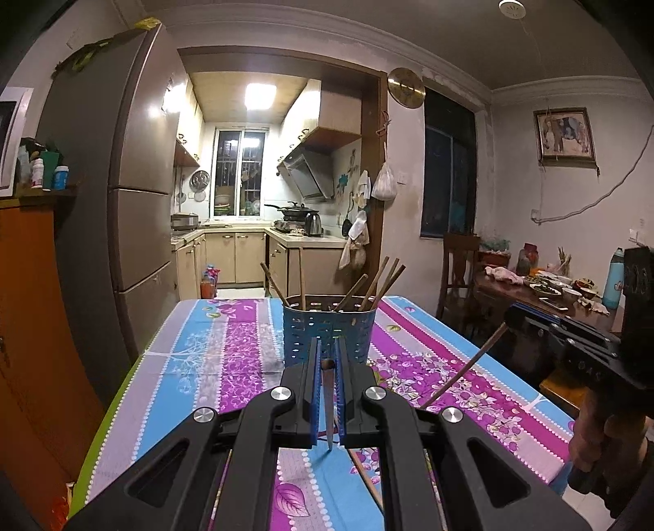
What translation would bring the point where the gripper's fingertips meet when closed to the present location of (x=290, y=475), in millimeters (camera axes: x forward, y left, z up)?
(100, 42, -200)

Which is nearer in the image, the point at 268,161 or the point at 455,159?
the point at 455,159

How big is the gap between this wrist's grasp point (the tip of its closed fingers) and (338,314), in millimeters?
249

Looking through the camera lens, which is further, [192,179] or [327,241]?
[192,179]

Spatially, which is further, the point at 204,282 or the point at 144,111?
the point at 204,282

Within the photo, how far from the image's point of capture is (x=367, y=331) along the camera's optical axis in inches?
15.81

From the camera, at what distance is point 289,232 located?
2.31 metres

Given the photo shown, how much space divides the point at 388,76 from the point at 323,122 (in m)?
0.63

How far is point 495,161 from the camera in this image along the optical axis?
1.92m

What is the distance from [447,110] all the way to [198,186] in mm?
3163

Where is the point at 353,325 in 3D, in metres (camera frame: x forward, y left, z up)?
(0.387, -0.042, -0.074)

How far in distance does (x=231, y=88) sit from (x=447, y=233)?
2554 millimetres

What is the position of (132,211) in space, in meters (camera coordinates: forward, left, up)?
(0.688, 0.699, 0.241)

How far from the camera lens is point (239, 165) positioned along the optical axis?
324.1 cm

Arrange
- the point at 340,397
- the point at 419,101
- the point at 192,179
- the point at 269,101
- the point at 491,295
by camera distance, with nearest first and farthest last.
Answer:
the point at 340,397 < the point at 491,295 < the point at 419,101 < the point at 269,101 < the point at 192,179

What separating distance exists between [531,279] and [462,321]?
747 millimetres

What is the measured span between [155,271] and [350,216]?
1.51 metres

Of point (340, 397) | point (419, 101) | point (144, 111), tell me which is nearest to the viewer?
point (340, 397)

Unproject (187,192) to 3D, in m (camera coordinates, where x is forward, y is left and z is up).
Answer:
(2.960, 1.913, 1.186)

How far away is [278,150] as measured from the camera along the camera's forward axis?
319.7 cm

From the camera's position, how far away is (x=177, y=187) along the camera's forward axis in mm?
2853

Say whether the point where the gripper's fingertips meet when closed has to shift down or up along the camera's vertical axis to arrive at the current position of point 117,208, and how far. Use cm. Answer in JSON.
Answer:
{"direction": "up", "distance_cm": 26.2}

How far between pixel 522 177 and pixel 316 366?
8.474 feet

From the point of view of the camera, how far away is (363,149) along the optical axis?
1.71 meters

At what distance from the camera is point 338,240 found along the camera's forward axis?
1988 millimetres

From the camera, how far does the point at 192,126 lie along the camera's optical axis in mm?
2108

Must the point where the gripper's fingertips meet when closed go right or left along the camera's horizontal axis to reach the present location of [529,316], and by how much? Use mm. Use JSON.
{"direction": "right", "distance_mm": 164}
